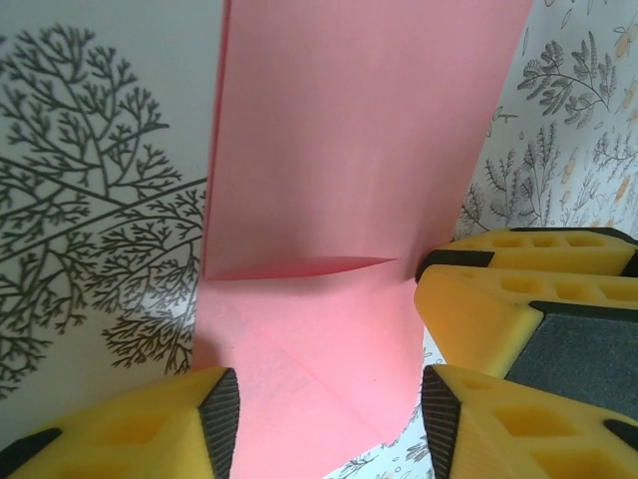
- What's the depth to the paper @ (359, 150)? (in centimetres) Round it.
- 10 centimeters.
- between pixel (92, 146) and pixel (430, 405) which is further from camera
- Pixel (430, 405).
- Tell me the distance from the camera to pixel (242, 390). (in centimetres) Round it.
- 10 centimeters.
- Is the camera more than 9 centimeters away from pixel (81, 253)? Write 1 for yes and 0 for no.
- 0
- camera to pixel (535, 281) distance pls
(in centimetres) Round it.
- 11 centimeters.
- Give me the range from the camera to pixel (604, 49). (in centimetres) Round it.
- 18 centimeters.
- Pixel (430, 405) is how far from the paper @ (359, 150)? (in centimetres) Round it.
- 6 centimeters.
